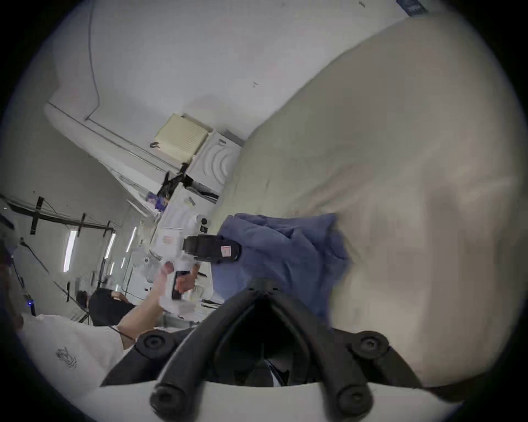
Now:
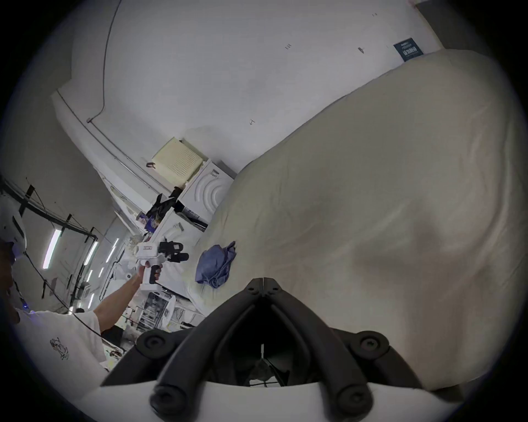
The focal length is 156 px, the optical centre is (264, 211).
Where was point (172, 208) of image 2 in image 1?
[180, 184]
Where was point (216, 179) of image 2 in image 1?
[223, 149]
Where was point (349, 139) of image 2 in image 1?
[355, 85]
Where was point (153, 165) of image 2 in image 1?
[156, 144]
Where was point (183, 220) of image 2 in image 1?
[193, 194]
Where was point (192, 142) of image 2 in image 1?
[194, 116]
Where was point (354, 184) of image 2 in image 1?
[364, 126]
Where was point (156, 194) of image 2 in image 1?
[164, 173]
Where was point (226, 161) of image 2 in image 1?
[232, 130]
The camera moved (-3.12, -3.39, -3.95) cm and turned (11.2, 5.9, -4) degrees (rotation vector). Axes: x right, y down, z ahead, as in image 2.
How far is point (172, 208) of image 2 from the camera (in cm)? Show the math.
Match in image 1: (180, 184)
Lens distortion: too large to triangulate
Depth ≈ 113.7 cm
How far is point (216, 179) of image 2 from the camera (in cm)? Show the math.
Match in image 1: (223, 149)
Lens distortion: small
With the camera's turn undone = (223, 149) rotated by (-11.2, -5.9, 4) degrees = (212, 178)
Shift in x = 212 - 216 = -4 px, too small to triangulate
Depth ≈ 147.3 cm
